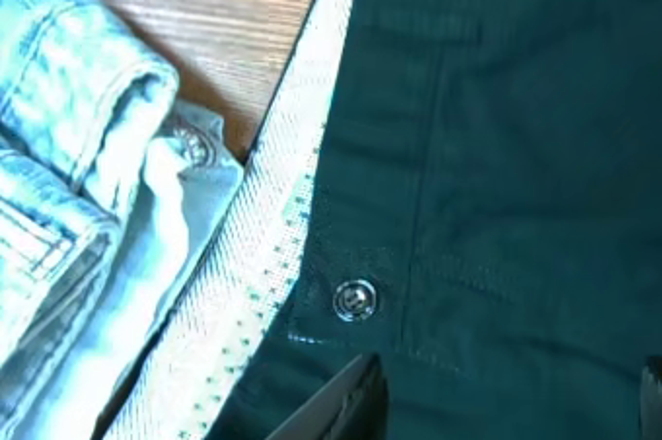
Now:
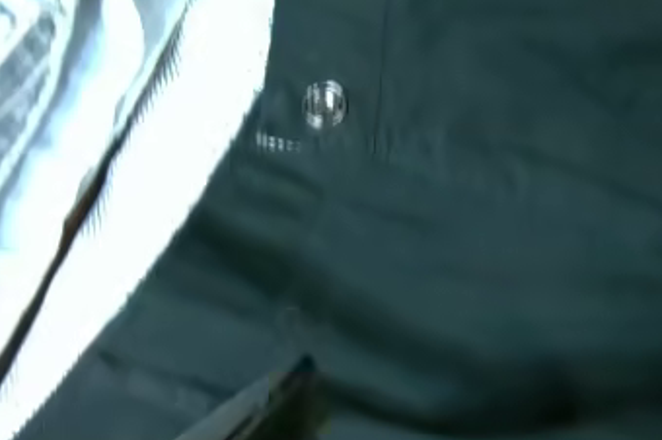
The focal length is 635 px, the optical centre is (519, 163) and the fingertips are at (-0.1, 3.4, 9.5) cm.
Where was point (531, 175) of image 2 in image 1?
[558, 368]
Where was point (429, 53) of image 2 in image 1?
[457, 251]
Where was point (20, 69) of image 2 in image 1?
[74, 279]
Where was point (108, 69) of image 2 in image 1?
[153, 268]
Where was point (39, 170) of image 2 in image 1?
[79, 369]
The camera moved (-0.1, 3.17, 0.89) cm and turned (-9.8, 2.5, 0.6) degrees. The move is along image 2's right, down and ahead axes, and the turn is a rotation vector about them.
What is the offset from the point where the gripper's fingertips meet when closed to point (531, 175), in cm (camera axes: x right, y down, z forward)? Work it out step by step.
Same point in image 1: (558, 368)
Lens distortion: small
With the camera's turn undone = (558, 368) rotated by (9.8, -2.5, -0.6) degrees = (531, 253)
Parallax in y = 253 − 175 = 78 px
Pixels from centre = 253 − 163 = 90 px
Depth = (focal length × move down − pixels from centre × move ahead) ÷ parallax = (635 × 3.17 − 90 × 0.89) ÷ 78 = (2012.95 − 80.1) ÷ 78 = 1932.85 ÷ 78 = 24.8 cm
Right of the camera = (x − centre x) × depth ÷ focal length = (531 − 519) × 24.8 ÷ 635 = 0.5 cm
Down from the camera = (y − centre y) × depth ÷ focal length = (175 − 163) × 24.8 ÷ 635 = 0.5 cm
From the fingertips = (right, down, depth) − fingertips = (0.5, 0.5, 24.8) − (-0.1, 3.4, 9.5) = (0.6, -2.9, 15.3) cm
Would closing now pinch that exact spot? no
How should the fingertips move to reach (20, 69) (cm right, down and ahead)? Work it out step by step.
Same point in image 1: (74, 279)
Lens distortion: small
With the camera's turn undone = (74, 279) rotated by (9.8, -2.5, -0.6) degrees = (40, 176)
Parallax in y = 176 − 69 = 107 px
Pixels from centre = 176 − 163 = 13 px
Depth = (focal length × move down − pixels from centre × move ahead) ÷ parallax = (635 × 3.17 − 13 × 0.89) ÷ 107 = (2012.95 − 11.57) ÷ 107 = 2001.38 ÷ 107 = 18.7 cm
Right of the camera ≈ -14.9 cm
Down from the camera ≈ -2.8 cm
From the fingertips = (right, down, depth) − fingertips = (-14.9, -2.8, 18.7) − (-0.1, 3.4, 9.5) = (-14.8, -6.2, 9.2) cm
Would closing now pinch that exact spot? no
